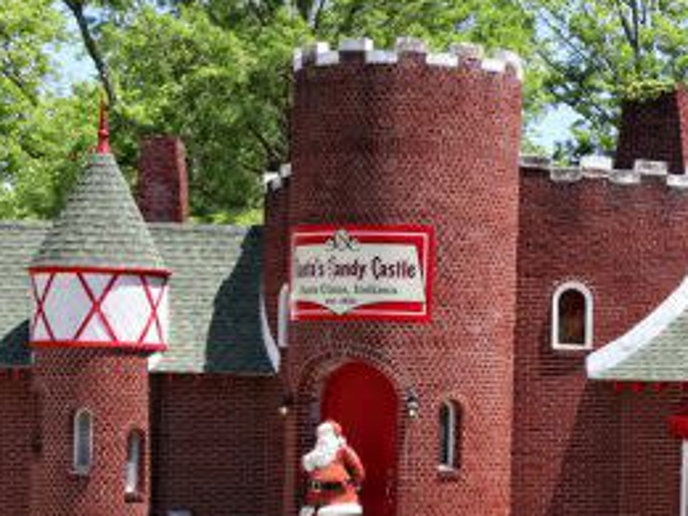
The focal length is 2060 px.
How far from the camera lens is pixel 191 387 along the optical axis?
1139 inches

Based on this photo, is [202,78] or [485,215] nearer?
[485,215]

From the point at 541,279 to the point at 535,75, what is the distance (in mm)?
15246

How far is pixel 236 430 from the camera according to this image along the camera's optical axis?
2901 cm

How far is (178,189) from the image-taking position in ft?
107

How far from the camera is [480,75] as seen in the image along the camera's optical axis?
2664 centimetres

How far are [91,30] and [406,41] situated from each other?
58.7 feet

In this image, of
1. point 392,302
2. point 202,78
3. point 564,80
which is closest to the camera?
point 392,302

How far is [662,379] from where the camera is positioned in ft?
87.9

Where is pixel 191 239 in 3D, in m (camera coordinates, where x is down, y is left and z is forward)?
(-0.27, 2.24, 30.81)

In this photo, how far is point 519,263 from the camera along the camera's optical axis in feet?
90.7

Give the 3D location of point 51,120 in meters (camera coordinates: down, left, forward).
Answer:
(-2.67, 5.65, 40.68)

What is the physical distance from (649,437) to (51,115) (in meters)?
17.2

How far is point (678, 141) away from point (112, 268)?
881cm

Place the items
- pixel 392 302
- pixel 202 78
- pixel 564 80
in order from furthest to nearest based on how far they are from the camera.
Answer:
1. pixel 564 80
2. pixel 202 78
3. pixel 392 302

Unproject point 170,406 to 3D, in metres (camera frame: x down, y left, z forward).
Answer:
(2.06, 2.39, 28.92)

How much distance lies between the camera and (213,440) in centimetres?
2893

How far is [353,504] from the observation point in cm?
2547

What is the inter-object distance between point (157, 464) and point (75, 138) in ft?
41.6

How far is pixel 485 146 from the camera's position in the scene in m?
26.7

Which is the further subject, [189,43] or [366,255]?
[189,43]

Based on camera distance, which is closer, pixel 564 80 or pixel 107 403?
pixel 107 403

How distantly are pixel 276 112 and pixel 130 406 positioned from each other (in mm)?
13053
